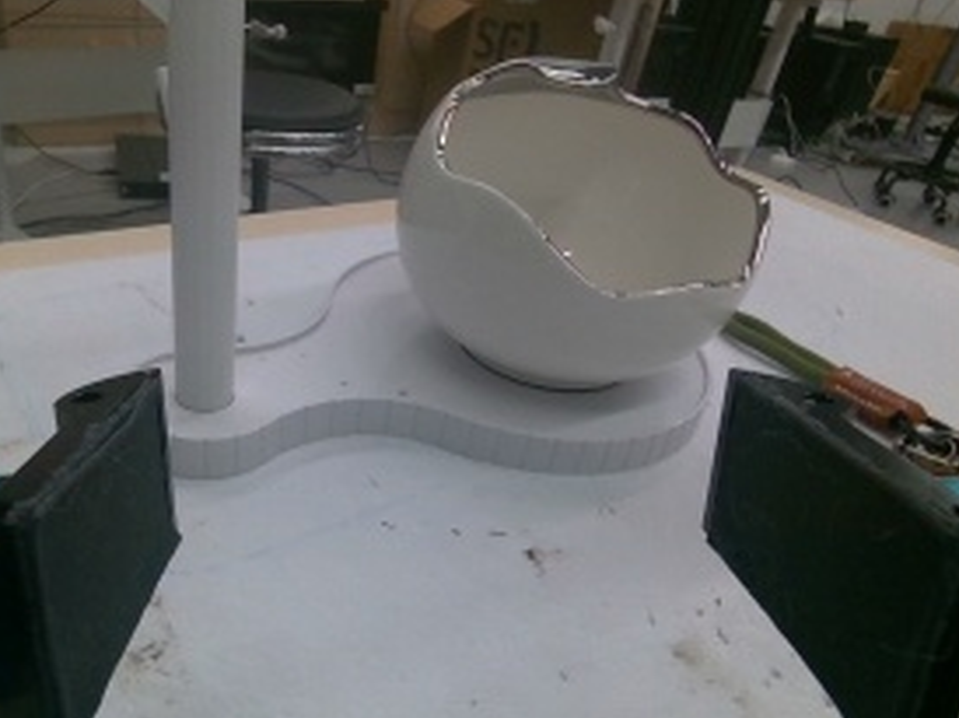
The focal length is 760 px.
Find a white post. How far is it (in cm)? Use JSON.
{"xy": [197, 169], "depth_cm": 21.9}
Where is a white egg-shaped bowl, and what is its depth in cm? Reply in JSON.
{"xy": [582, 225], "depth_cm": 34.4}
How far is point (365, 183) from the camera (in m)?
2.327
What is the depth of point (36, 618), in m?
0.069
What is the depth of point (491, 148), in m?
0.319
